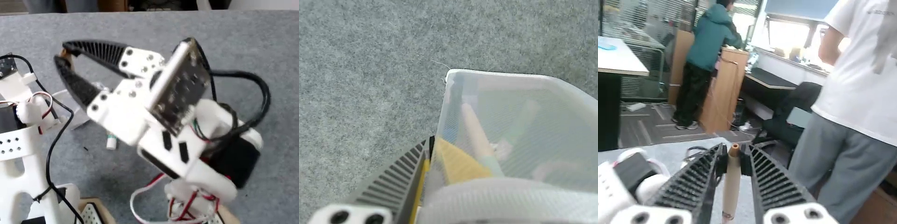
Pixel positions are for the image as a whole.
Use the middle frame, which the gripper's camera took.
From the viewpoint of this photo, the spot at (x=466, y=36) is 252 mm away.
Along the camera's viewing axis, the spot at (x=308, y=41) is 237 mm out.
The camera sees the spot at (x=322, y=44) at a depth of 239 mm.
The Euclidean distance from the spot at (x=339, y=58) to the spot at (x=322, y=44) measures 22 mm.
